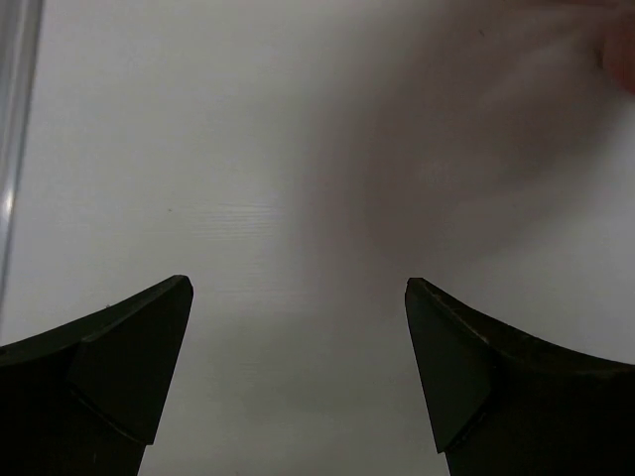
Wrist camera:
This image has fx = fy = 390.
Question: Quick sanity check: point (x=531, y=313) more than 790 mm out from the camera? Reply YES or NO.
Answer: NO.

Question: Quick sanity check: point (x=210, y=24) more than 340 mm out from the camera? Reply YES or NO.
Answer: YES.

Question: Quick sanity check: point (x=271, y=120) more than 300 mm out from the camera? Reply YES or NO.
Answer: YES.

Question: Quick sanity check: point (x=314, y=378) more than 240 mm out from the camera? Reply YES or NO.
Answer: YES.

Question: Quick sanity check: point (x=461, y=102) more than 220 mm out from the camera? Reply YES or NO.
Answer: YES.

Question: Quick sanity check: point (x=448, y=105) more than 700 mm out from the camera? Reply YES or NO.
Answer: NO.

